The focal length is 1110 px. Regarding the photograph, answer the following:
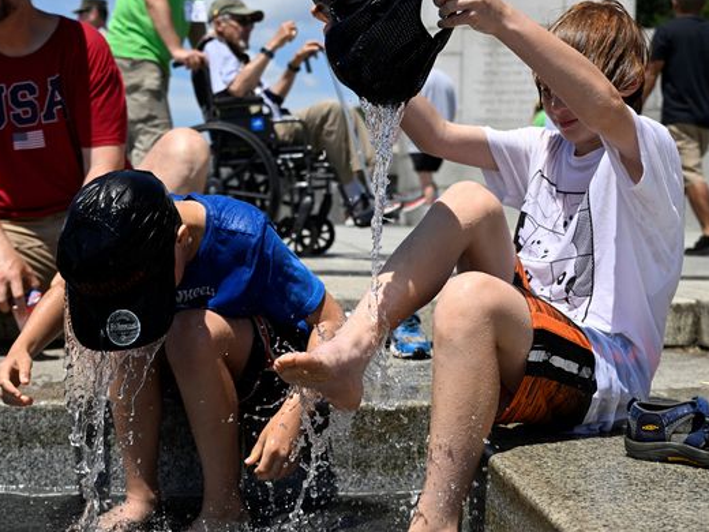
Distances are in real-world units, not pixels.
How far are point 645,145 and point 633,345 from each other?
1.57ft

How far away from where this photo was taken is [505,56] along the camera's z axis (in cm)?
1040

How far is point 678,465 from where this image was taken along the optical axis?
2182mm

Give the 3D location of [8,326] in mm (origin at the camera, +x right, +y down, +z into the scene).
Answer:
(-1219, 214, 3859)

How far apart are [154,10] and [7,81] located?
6.03 feet

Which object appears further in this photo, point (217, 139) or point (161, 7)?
point (217, 139)

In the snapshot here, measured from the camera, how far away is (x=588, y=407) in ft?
7.94

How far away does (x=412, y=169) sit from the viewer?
11.8m

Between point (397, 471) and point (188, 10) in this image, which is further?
point (188, 10)

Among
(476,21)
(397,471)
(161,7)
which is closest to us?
(476,21)

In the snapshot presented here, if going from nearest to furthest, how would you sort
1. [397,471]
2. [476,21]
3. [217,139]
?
[476,21] < [397,471] < [217,139]

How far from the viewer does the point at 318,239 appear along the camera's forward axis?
6976 millimetres

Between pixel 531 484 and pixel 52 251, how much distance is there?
2.10 m

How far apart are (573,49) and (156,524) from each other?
141cm

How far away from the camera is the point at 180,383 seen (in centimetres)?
246

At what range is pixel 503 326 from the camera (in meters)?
2.22

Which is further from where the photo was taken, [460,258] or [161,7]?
[161,7]

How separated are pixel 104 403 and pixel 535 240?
1083 millimetres

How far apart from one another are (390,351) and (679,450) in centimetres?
156

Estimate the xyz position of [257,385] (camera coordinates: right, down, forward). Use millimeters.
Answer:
(-234, 287, 2656)

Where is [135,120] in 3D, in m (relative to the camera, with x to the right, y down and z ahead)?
(-1.05, -0.70, 5.26)

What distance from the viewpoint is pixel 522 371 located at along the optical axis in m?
2.31

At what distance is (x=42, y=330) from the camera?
2.75 metres
